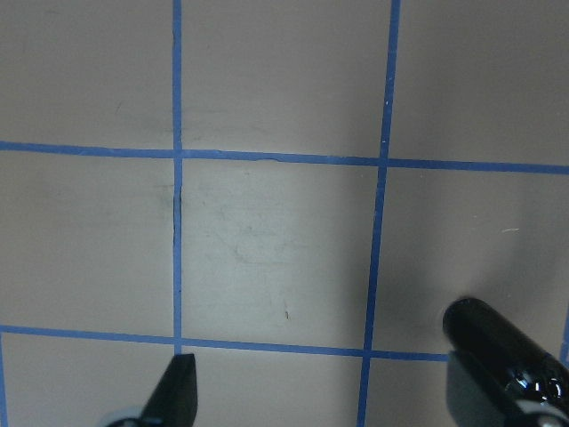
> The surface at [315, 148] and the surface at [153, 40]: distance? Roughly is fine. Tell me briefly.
approx 22 cm
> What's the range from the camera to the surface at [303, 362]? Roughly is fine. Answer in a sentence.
It's roughly 52 cm from the lens.
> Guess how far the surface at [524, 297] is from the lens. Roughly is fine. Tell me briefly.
Looks like 49 cm.
